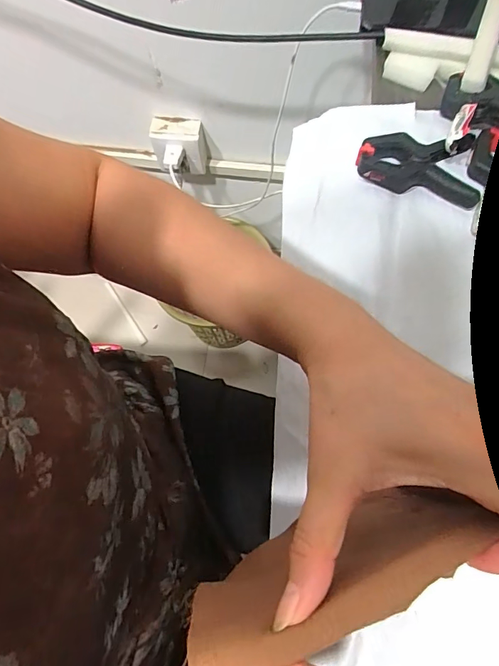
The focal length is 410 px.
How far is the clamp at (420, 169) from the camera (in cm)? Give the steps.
Edges: (355, 164), (479, 191)
True span ≈ 11.6 cm
Apparent span = √((479 - 355)² + (191 - 164)²) = 127 px
Depth = focal length · true span / apparent span = 410 · 11.6 / 127 = 37.4 cm
